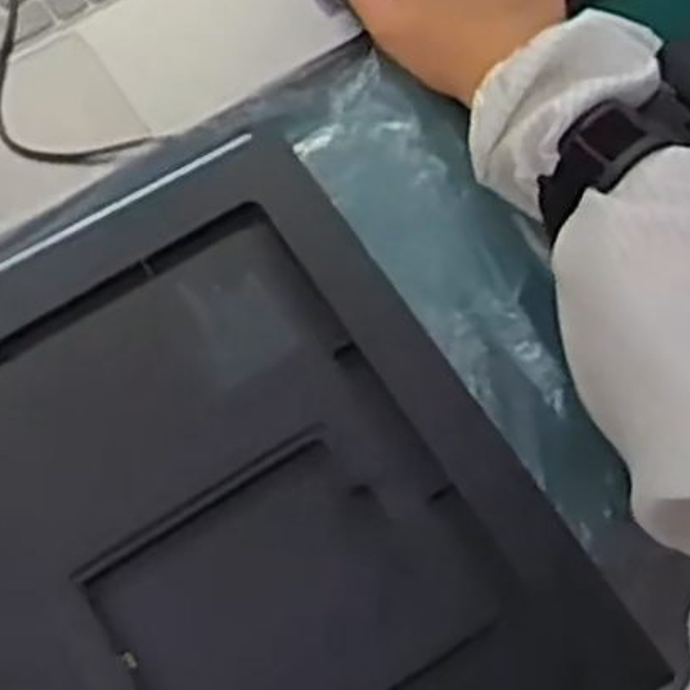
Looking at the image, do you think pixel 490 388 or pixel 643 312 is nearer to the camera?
pixel 643 312

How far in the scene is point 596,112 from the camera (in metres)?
0.463

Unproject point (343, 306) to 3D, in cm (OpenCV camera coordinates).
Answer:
(-0.1, -1.6, 47.8)

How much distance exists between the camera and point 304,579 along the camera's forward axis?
0.429m

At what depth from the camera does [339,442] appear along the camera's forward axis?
0.452 metres

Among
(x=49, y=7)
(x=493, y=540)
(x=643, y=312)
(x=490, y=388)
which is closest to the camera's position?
(x=643, y=312)

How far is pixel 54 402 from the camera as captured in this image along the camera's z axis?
1.537ft

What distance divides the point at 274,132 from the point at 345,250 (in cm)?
7.8

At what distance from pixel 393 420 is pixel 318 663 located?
4.15 inches

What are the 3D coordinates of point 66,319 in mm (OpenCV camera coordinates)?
(-123, -11, 482)

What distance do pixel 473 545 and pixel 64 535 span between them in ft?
0.552

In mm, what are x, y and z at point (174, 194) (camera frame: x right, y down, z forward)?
(-78, -68, 503)

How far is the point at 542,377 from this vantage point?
0.491 meters

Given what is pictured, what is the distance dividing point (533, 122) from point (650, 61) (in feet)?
0.183

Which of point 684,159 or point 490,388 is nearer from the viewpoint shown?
point 684,159

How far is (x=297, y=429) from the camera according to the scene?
17.94 inches

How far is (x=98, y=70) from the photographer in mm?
538

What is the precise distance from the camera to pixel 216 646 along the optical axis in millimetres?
421

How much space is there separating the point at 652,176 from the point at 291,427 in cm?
17.6

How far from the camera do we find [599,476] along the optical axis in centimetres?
46.6

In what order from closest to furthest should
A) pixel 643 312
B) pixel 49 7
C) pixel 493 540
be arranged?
pixel 643 312 < pixel 493 540 < pixel 49 7

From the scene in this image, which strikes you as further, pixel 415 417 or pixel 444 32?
pixel 444 32

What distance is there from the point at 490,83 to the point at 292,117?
0.324ft
